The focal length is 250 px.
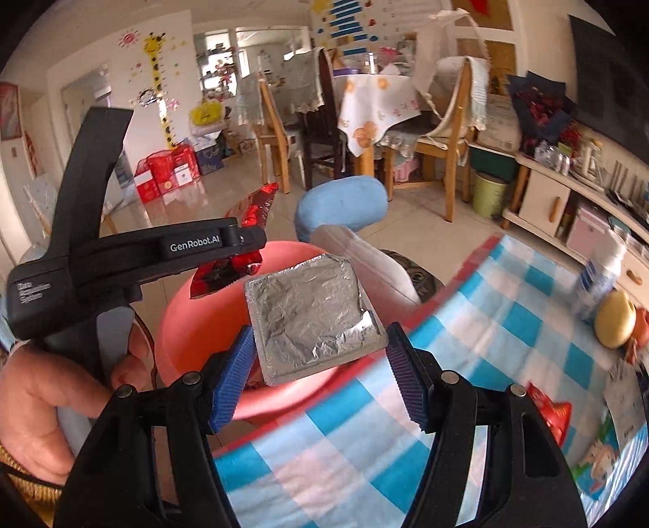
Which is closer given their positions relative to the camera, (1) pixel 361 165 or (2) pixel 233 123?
(1) pixel 361 165

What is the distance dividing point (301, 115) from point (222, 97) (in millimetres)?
2024

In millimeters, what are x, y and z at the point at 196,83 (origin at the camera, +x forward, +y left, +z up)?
(2167, 1533, 2227)

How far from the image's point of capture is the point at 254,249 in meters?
0.169

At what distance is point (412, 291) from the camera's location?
300 mm

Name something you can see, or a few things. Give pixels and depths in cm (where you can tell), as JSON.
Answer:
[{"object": "red packet", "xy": [252, 211], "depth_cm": 19.4}, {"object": "basin", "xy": [203, 317], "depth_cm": 28.9}, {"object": "square silver foil packet", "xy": [308, 313], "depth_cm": 12.4}, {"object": "yellow fruit", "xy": [615, 321]}, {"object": "cartoon packet", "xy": [600, 455]}, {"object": "white bottle", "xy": [600, 276]}]

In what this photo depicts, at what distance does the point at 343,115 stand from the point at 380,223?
1.955 feet

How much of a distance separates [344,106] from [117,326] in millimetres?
1207

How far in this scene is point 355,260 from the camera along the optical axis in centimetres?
35.6

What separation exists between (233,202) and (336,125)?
1018 millimetres

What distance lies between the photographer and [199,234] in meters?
0.102

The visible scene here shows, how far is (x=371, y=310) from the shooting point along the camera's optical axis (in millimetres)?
123

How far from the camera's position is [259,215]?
19.4 centimetres

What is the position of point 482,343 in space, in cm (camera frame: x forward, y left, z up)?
(22.5, -18.0, -8.8)

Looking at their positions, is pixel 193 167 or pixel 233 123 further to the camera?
pixel 233 123

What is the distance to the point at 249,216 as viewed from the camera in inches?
7.43

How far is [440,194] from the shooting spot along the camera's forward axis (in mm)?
1521

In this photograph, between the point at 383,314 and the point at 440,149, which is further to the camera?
the point at 440,149
